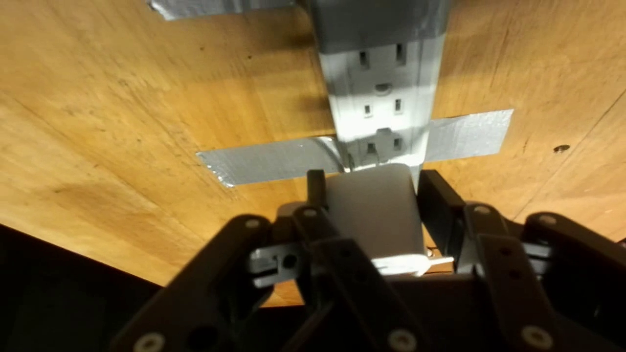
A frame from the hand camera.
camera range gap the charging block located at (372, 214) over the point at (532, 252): 0.041 m
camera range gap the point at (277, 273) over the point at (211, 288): 0.031 m
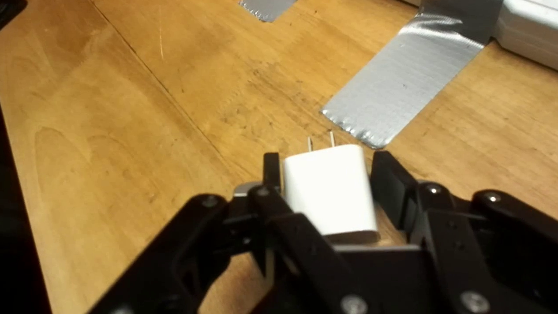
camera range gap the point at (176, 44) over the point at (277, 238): 0.212 m
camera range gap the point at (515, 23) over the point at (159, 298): 0.092 m
